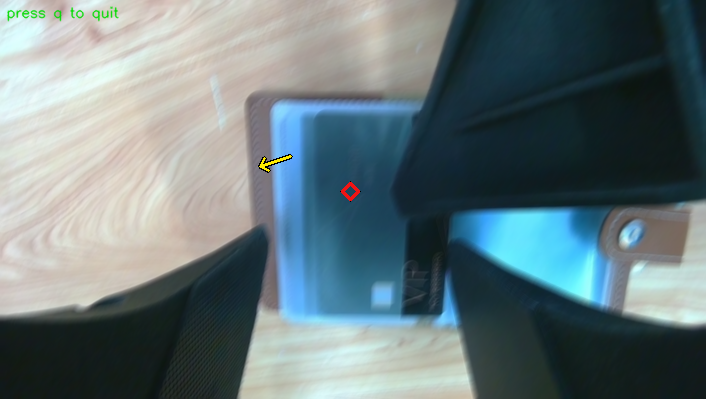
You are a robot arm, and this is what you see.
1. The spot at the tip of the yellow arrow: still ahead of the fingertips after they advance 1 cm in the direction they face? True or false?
True.
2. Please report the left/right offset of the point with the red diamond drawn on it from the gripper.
Left by 0.3 cm.
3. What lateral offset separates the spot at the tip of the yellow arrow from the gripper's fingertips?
Left by 4.3 cm.
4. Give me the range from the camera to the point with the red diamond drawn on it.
~14.3 cm.
